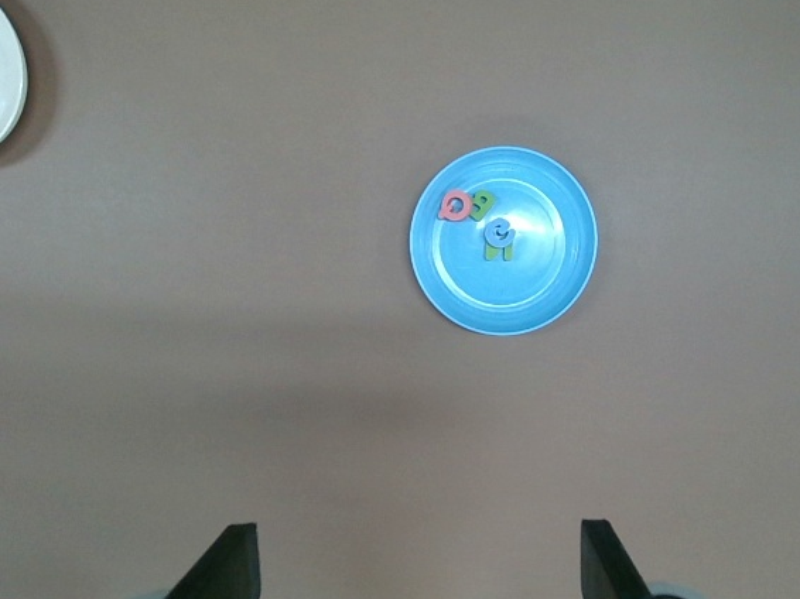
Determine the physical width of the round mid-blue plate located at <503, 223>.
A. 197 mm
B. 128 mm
A
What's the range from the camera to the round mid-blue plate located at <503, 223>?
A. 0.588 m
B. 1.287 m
A
